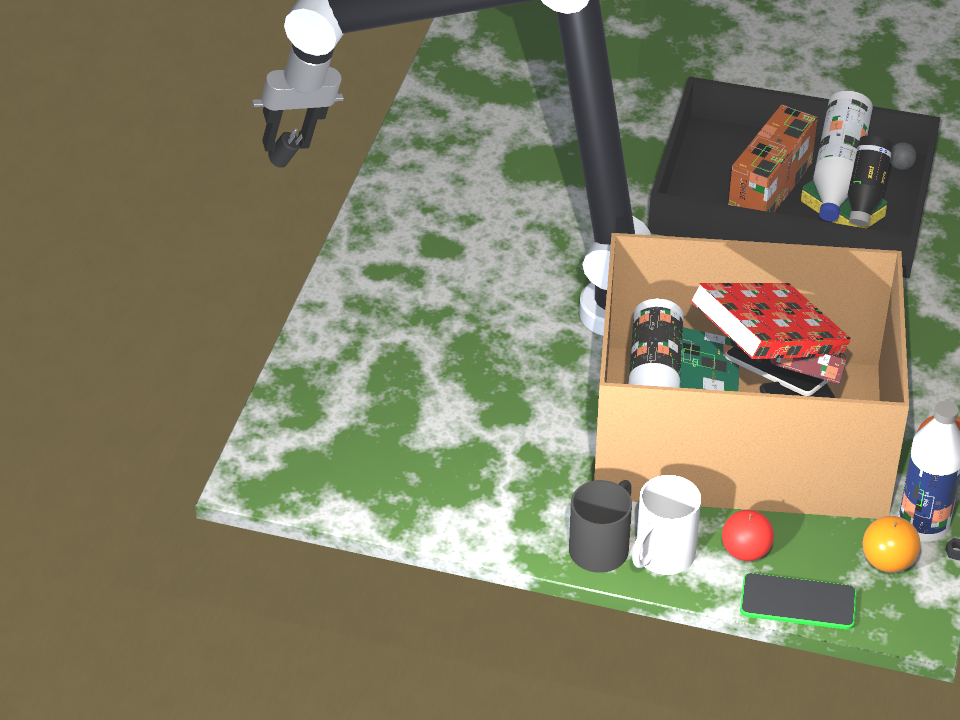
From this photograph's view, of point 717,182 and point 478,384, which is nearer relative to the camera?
point 478,384

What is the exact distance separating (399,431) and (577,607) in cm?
69.4

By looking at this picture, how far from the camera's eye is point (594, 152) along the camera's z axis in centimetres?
329.6

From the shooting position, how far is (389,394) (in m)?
3.417

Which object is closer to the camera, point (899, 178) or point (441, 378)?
point (441, 378)

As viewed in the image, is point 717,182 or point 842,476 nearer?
point 842,476

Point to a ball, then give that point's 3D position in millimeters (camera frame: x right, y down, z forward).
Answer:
(903, 156), at (660, -317, 3738)

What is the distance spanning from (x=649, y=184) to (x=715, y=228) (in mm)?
170

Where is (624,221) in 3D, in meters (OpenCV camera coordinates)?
(0.204, -0.195, 3.382)

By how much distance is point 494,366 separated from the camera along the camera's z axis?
3.458 meters

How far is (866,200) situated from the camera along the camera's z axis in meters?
3.583

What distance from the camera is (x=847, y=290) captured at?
3362mm

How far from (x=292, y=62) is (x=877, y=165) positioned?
89.5 cm

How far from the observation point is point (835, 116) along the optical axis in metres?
3.679

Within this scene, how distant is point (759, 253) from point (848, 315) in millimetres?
172

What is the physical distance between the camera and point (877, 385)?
342.9cm

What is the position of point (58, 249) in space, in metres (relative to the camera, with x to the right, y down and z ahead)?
(-0.798, -0.209, 4.544)

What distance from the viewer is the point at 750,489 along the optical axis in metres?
3.235
